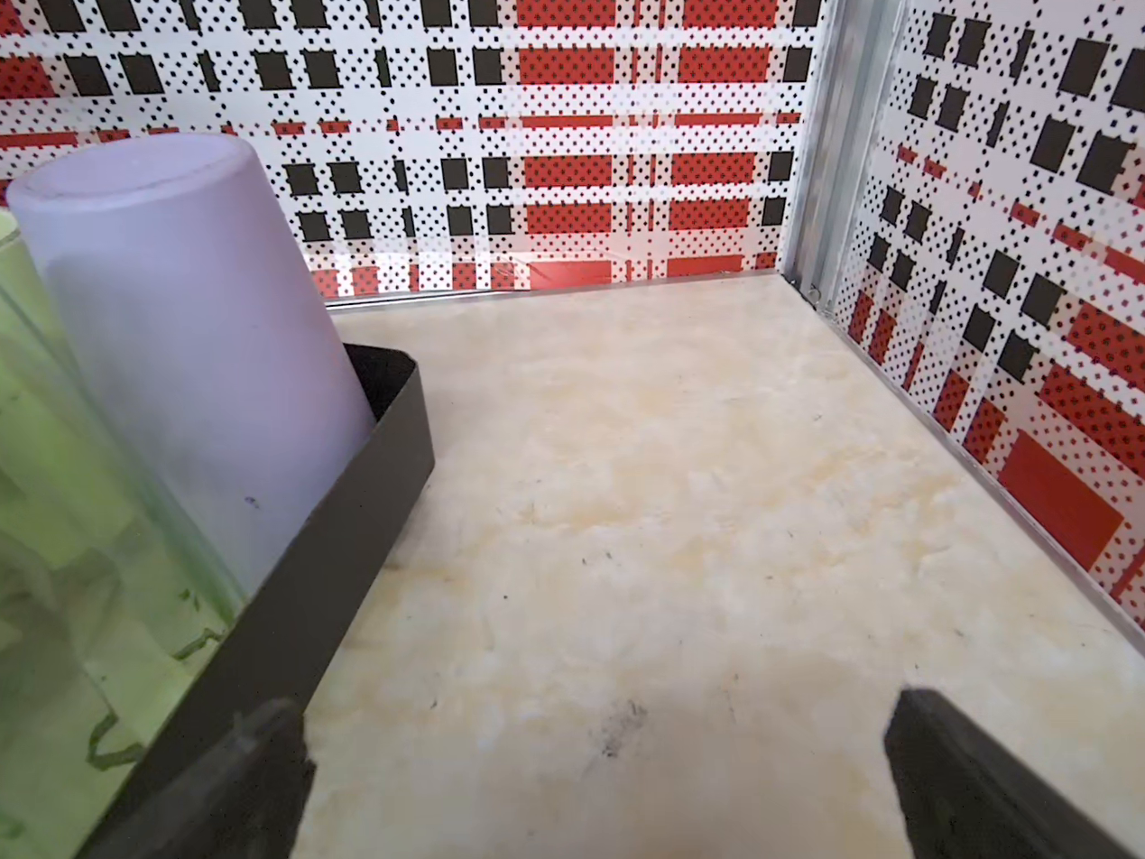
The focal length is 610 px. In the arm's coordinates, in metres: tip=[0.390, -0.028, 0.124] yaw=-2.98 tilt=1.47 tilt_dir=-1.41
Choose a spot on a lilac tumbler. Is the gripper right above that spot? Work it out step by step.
Lilac tumbler: pixel (190, 321)
Spot straight below the gripper: below the image
Offset right in the image ≈ -0.112 m
Offset up in the image ≈ 0.097 m
Image right, in the arm's axes = (cos(yaw), sin(yaw)) = (cos(-2.98), sin(-2.98)) = (-0.987, -0.161)
Image up, in the arm's axes = (-sin(yaw), cos(yaw)) = (0.161, -0.987)
Move = offset right × image right + offset up × image up = -0.112 × (-0.987, -0.161) + 0.097 × (0.161, -0.987) = (0.126, -0.078) m
Target = tip + move = (0.390, -0.028) + (0.126, -0.078) = (0.516, -0.106) m
Distance to move = √(0.126² + (-0.078)²) = 0.148 m
Lined up (within 0.02 m)? 0.148 ≥ 0.02, so no
